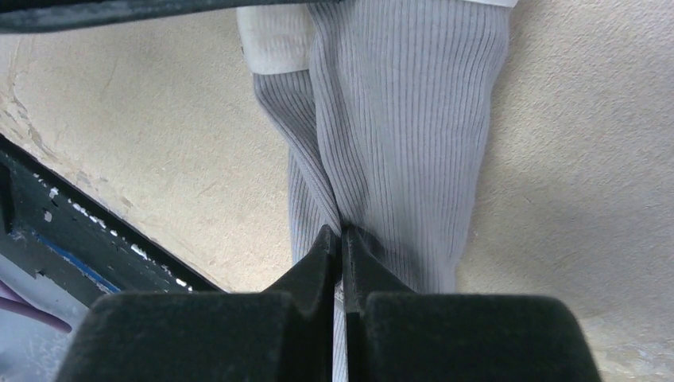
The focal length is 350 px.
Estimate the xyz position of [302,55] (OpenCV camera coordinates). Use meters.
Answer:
(-0.015, -0.052, 0.127)

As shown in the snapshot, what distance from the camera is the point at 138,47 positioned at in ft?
0.513

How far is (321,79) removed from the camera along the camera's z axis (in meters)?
0.127

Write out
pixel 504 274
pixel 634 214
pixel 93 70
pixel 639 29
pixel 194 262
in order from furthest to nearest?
pixel 194 262 > pixel 93 70 > pixel 504 274 > pixel 634 214 > pixel 639 29

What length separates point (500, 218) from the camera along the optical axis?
0.428 ft

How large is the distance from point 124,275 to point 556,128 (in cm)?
28.2

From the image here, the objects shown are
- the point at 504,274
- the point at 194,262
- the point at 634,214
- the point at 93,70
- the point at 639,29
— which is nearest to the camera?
the point at 639,29

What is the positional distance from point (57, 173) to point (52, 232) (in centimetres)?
6.2

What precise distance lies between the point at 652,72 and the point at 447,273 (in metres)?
0.093

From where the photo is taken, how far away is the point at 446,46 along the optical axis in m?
0.104

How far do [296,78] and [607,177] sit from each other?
0.372 feet

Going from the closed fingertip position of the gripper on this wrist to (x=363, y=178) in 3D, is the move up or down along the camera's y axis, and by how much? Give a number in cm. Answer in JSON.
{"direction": "up", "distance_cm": 2.2}

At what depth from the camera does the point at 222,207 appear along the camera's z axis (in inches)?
7.26

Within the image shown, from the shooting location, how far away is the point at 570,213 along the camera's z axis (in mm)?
120

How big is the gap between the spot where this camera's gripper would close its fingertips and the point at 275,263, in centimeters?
5.8

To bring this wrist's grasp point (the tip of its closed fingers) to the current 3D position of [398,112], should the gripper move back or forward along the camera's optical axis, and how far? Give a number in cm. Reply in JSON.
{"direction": "back", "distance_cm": 3.3}

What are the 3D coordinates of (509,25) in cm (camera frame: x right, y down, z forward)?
(4.8, -5.0, 9.9)

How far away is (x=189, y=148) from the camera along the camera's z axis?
0.173 m

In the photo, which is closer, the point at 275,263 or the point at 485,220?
the point at 485,220

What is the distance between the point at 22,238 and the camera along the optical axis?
27.3 centimetres

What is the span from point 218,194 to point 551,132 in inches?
5.97

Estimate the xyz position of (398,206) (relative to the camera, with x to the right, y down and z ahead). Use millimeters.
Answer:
(21, 4, 134)

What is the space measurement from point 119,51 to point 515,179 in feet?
0.598

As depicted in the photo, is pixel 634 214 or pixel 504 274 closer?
pixel 634 214

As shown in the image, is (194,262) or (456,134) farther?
(194,262)

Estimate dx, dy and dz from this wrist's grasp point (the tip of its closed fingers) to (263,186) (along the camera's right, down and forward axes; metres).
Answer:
(-0.037, -0.020, 0.017)

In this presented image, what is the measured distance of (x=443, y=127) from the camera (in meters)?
0.116
